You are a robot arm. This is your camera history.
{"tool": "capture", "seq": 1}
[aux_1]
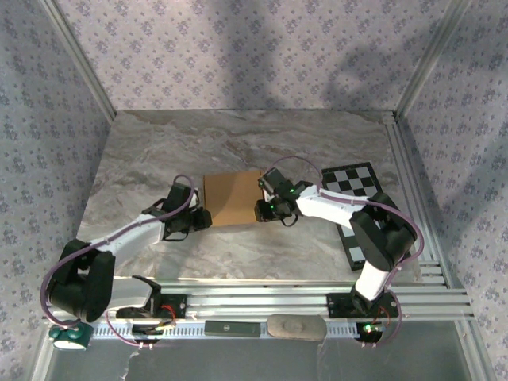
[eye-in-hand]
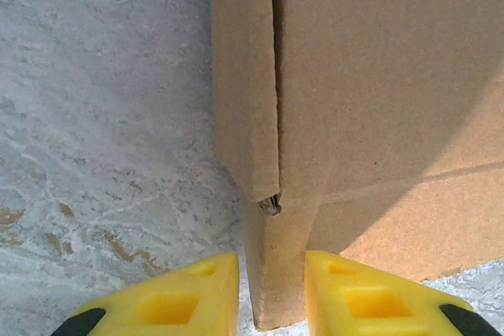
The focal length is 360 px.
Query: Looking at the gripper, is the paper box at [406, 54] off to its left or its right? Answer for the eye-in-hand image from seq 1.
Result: Right, as far as I can tell.
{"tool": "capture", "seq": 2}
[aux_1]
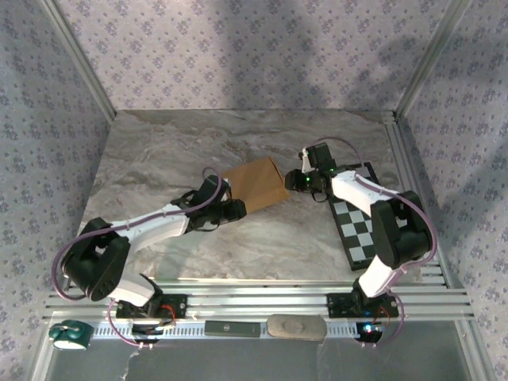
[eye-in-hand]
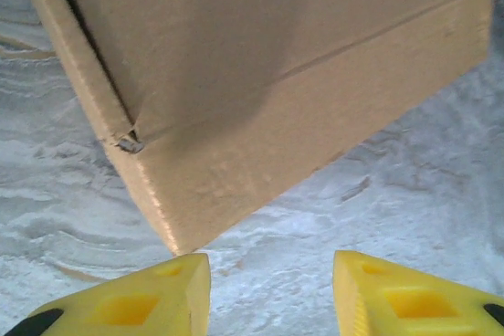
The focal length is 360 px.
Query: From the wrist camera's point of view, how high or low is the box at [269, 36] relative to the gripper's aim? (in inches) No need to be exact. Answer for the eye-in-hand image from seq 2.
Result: Jog 2 inches up.
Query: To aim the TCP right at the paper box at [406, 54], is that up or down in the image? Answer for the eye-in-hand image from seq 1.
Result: I'd say up.
